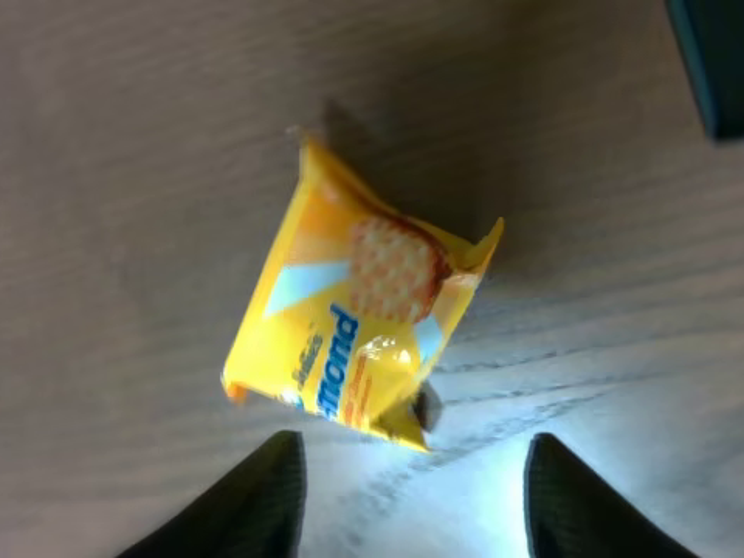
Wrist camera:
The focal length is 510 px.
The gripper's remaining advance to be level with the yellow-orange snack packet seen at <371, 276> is 3.5 centimetres.
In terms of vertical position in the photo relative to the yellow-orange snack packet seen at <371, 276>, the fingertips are further down.
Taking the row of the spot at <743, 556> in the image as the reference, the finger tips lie above it.
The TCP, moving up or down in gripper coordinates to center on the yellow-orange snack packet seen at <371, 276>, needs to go 2.1 centimetres up.
